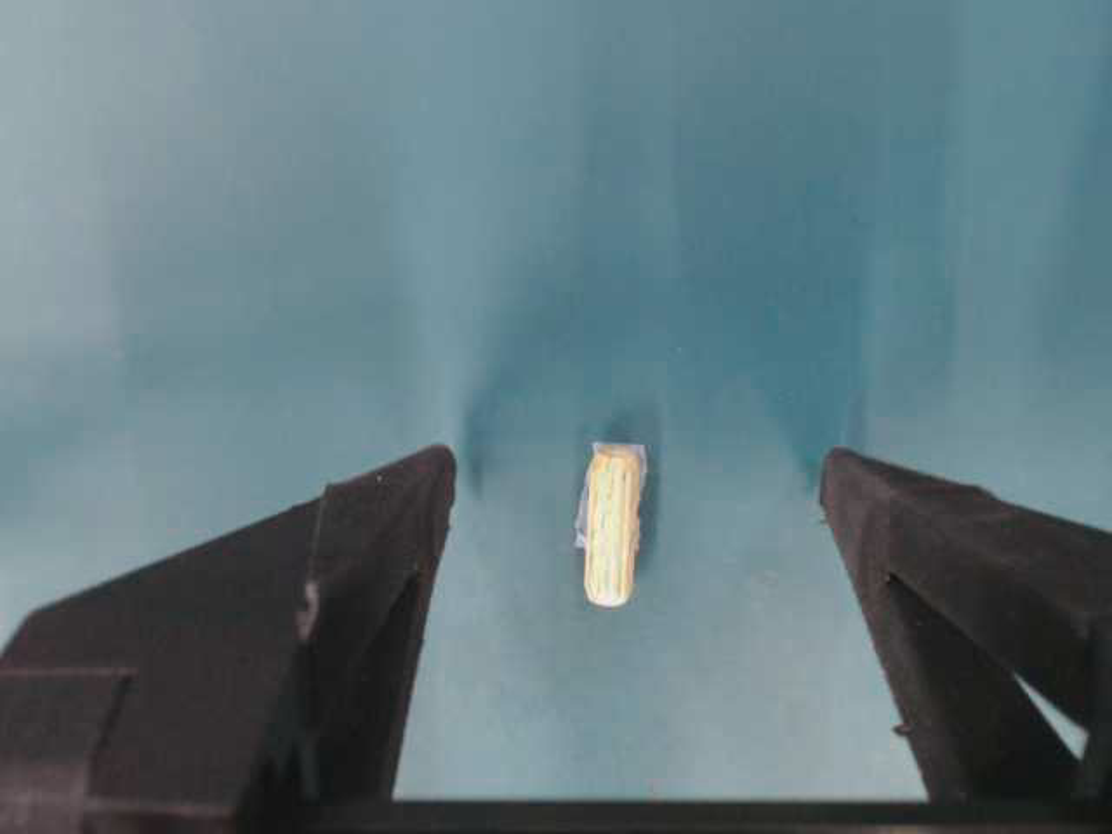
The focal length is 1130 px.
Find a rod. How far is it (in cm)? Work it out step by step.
Location: (612, 522)
Edge pixels: (600, 605), (617, 444)
Apparent size = √((617 - 600)² + (605 - 444)²) = 162 px
Real size ≈ 2.2 cm
Depth = focal length · real size / apparent size = 1130 · 2.2 / 162 = 15.3 cm
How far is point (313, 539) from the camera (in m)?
0.103
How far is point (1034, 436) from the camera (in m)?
0.160
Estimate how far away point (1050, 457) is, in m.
0.160
